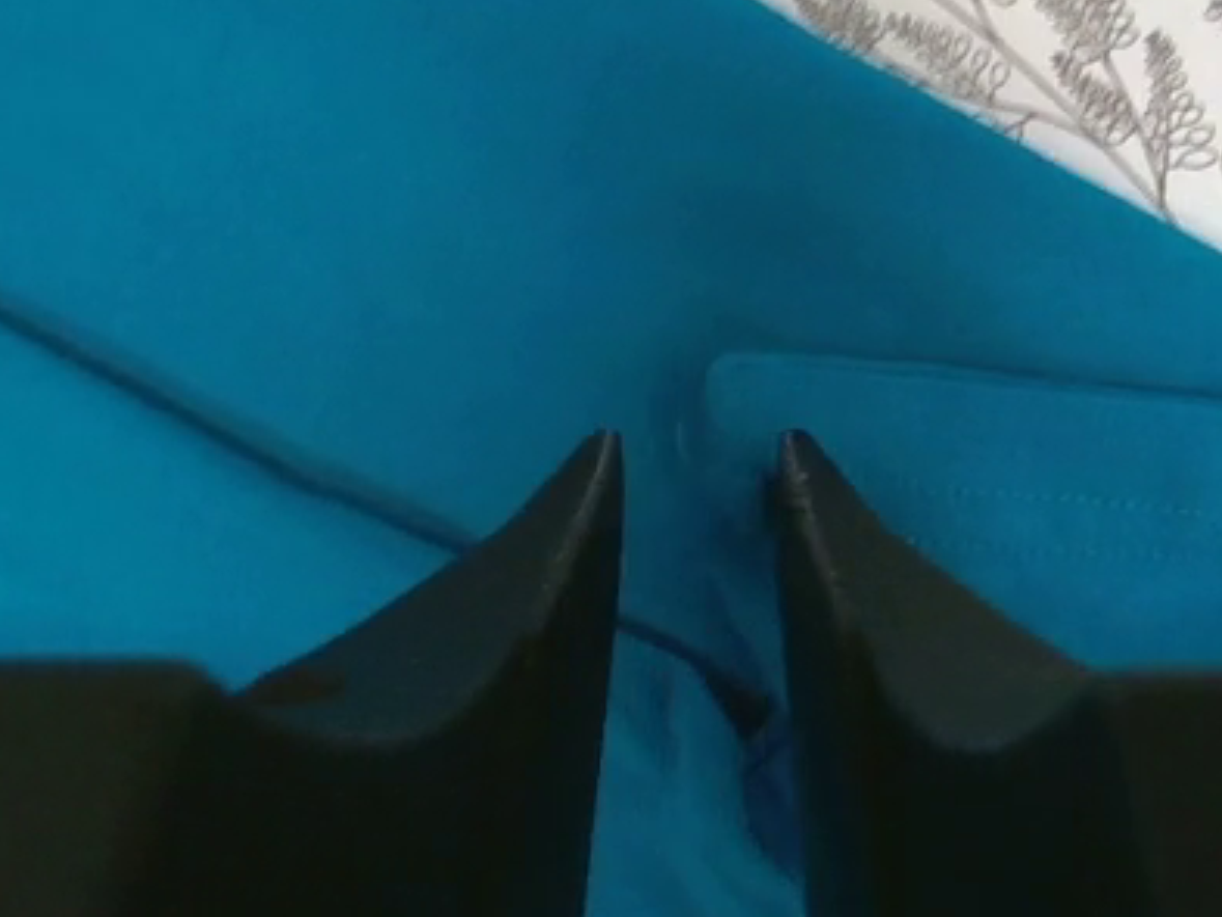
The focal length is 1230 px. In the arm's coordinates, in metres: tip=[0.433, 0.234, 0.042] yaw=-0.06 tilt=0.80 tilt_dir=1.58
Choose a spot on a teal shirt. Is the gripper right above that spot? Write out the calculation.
Teal shirt: at (181, 101)
Going straight down, the gripper lands at: (705, 432)
Gap right in the image ~ -0.073 m
Gap up in the image ~ 0.045 m
Image right, in the arm's axes = (cos(yaw), sin(yaw)) = (cos(-0.06), sin(-0.06)) = (0.998, -0.060)
Image up, in the arm's axes = (-sin(yaw), cos(yaw)) = (0.060, 0.998)
Move = gap right * image right + gap up * image up = -0.073 * (0.998, -0.060) + 0.045 * (0.060, 0.998) = (-0.070, 0.049) m
Goal = tip + move = (0.433, 0.234) + (-0.070, 0.049) = (0.363, 0.283) m
Length of the move = sqrt((-0.070)**2 + 0.049**2) = 0.085 m
Lined up (within 0.02 m)? 0.085 >= 0.02, so no
